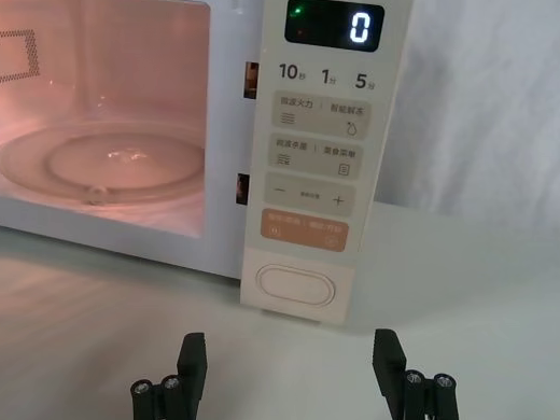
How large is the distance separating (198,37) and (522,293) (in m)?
0.489

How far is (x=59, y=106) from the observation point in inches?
21.74

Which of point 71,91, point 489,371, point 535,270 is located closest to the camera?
point 489,371

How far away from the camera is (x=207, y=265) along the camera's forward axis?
0.345 metres

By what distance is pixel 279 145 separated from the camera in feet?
0.879

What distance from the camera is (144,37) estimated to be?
574 millimetres

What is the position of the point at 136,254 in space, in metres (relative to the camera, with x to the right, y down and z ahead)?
(-0.124, 0.038, 0.363)

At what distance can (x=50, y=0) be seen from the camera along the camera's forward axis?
1.661ft

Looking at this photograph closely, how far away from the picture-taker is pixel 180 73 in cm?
58.6

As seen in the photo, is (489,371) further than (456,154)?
No

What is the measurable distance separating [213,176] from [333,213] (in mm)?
84

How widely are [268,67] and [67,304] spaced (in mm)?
236

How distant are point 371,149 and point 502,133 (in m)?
0.403

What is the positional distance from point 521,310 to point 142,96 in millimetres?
538

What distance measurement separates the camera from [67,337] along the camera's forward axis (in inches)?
11.64

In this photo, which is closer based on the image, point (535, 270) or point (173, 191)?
point (173, 191)

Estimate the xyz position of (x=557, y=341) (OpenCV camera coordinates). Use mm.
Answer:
(230, 109, 356)

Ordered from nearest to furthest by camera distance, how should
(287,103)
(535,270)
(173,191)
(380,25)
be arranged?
(380,25), (287,103), (173,191), (535,270)

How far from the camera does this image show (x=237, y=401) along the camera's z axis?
26.9 cm

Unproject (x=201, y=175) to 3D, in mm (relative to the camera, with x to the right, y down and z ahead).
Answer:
(-82, -37, 445)

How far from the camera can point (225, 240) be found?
30.9 cm

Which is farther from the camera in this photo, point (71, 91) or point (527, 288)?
point (71, 91)

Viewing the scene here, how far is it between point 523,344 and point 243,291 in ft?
0.761
